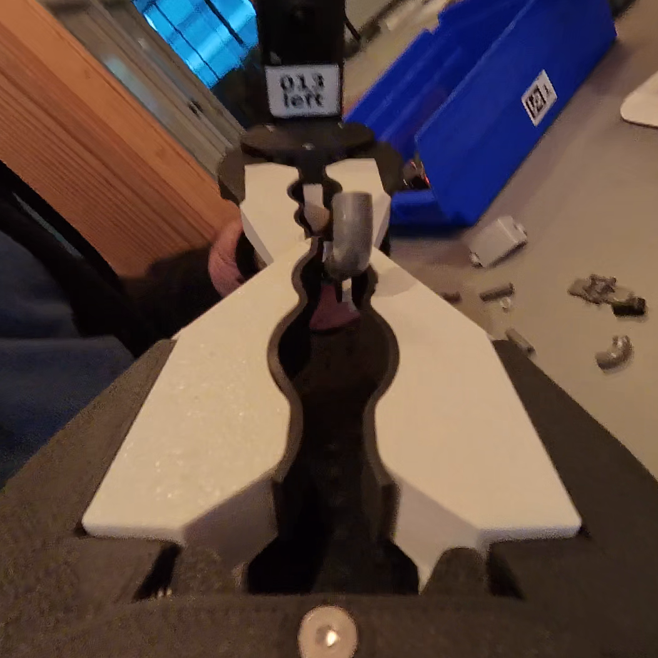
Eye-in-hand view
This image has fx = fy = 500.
From the camera, pixel (366, 159) is more distant than the thin grey bent tube at (347, 221) by 5.3 inches.
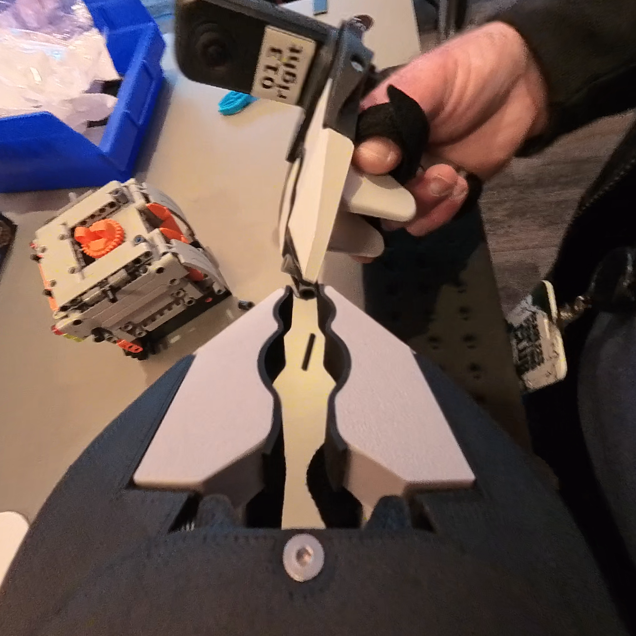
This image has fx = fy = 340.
From the camera, the grey table at (36, 422) is more distant than pixel (241, 502) by 8.9 inches.
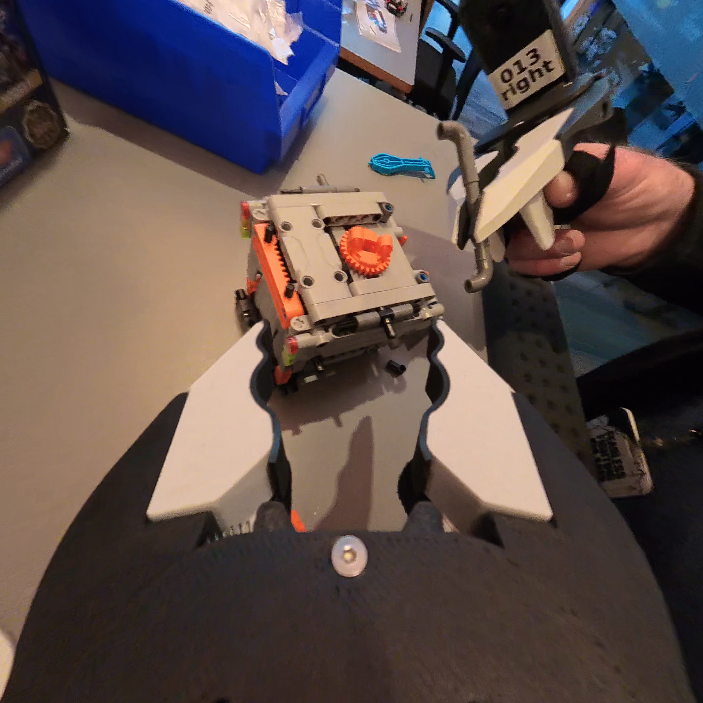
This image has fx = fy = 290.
From the camera, the blue bin at (182, 76) is more distant than the orange gear at (367, 251) by 2.6 inches.
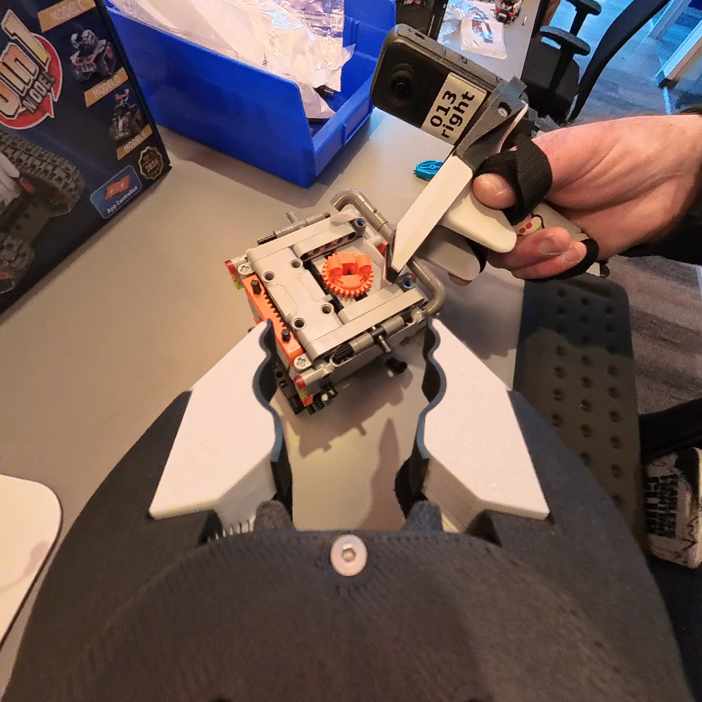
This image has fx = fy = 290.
From the camera, the dark printed kit box at (76, 132) is more distant than the grey building-brick model at (304, 303) by 3.0 inches.
